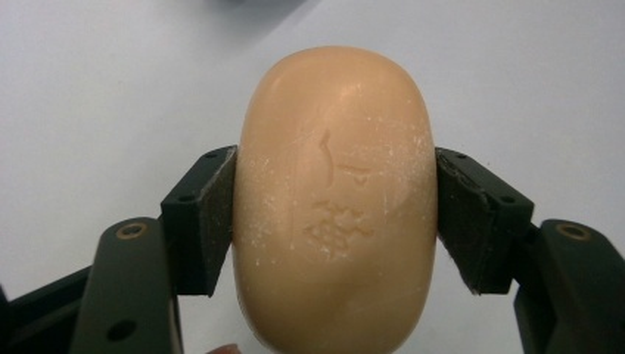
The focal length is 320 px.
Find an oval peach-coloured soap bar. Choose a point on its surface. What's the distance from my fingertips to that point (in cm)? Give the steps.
Where the fingertips would meet: at (326, 163), depth ≈ 10.8 cm
Oval peach-coloured soap bar: at (335, 236), depth ≈ 7.4 cm
Ahead = object depth − fingertip depth = 7.4 − 10.8 = -3.4 cm
Right of the fingertips ≈ 0.1 cm
Down from the fingertips ≈ 1.8 cm
Total distance = √(ahead² + right² + down²) = √((-3.4)² + 0.1² + 1.8²) = 3.8 cm
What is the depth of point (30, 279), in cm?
18.1
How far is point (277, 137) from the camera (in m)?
0.081
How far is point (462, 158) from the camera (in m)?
0.093
